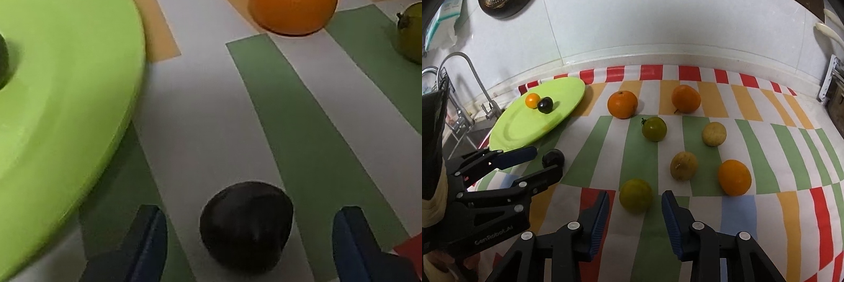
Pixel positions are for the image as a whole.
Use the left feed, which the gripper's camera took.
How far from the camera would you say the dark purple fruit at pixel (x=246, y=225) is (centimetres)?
Maybe 12.0 cm.
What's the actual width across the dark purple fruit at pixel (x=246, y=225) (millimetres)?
The dark purple fruit at pixel (x=246, y=225): about 26 mm.
